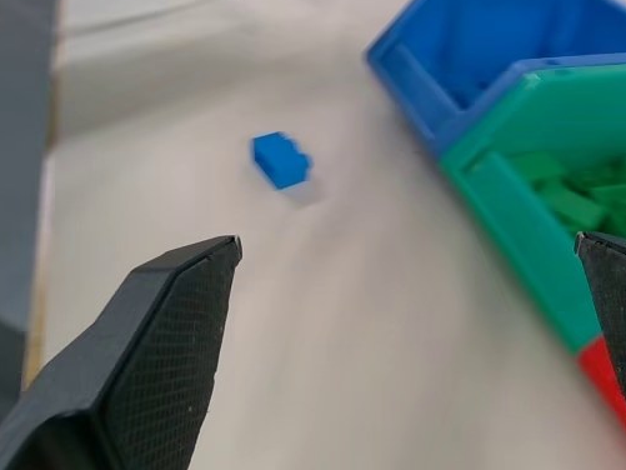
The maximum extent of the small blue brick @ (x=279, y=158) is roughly 33 mm.
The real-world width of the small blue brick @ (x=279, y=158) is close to 23 mm.
